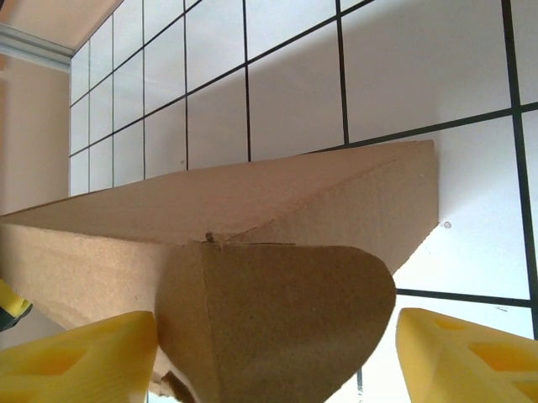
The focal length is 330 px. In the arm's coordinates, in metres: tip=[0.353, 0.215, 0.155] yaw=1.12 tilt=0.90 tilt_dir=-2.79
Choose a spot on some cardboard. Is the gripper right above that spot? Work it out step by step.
Cardboard: at (88, 256)
Where the gripper would land: (276, 327)
Gap right in the image ≈ -0.058 m
Gap up in the image ≈ 0.020 m
Image right, in the arm's axes = (cos(yaw), sin(yaw)) = (cos(1.12), sin(1.12)) = (0.436, 0.900)
Image up, in the arm's axes = (-sin(yaw), cos(yaw)) = (-0.900, 0.436)
Move = gap right × image right + gap up × image up = -0.058 × (0.436, 0.900) + 0.020 × (-0.900, 0.436) = (-0.043, -0.043) m
Target = tip + move = (0.353, 0.215) + (-0.043, -0.043) = (0.310, 0.172) m
Length of the move = √((-0.043)² + (-0.043)²) = 0.061 m
Lined up (within 0.02 m)? 0.061 ≥ 0.02, so no
